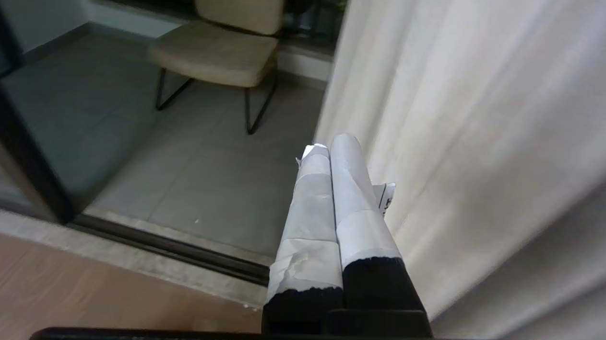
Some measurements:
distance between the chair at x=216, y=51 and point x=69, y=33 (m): 1.36
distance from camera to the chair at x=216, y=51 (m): 1.73
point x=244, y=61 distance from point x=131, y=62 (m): 1.01
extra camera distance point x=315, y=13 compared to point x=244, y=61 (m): 0.40
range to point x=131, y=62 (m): 2.16
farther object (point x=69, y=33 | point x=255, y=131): point x=69, y=33
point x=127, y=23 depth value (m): 2.36
